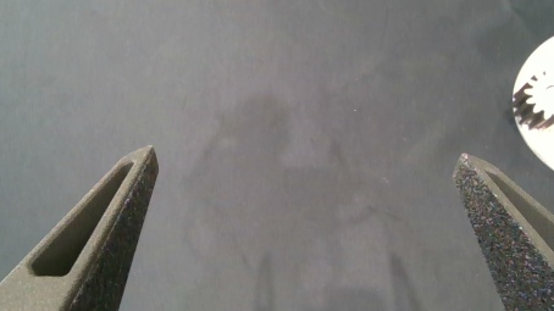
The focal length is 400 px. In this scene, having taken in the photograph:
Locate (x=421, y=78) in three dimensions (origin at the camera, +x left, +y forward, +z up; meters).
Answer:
(-0.125, 0.346, 0.066)

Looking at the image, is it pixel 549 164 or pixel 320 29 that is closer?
pixel 549 164

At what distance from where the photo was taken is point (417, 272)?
30.3cm

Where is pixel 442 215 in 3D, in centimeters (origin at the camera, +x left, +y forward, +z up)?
(-13.1, 31.3, -4.8)

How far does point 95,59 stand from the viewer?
394 mm

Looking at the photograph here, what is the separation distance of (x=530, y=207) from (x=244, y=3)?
34.5cm

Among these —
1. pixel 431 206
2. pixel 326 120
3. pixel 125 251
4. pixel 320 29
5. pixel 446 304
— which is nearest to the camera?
pixel 125 251

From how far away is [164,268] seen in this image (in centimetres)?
32.8

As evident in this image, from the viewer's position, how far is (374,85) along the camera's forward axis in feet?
1.15

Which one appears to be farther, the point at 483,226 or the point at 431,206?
the point at 431,206

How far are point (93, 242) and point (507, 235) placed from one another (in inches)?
3.81

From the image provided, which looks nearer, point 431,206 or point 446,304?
point 446,304

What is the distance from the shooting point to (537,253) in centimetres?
8.4

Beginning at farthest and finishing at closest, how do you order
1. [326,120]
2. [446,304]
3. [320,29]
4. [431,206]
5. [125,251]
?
[320,29]
[326,120]
[431,206]
[446,304]
[125,251]

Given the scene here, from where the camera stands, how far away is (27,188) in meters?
0.36

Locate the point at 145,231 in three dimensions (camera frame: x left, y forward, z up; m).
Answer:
(0.114, 0.339, -0.066)

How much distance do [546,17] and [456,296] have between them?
0.827ft

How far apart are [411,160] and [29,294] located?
303 millimetres

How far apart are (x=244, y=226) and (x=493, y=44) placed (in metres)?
0.27

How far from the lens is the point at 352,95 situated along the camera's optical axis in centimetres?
35.0

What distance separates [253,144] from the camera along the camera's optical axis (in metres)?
0.35

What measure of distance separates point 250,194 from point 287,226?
4.1cm

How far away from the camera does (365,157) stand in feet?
1.09
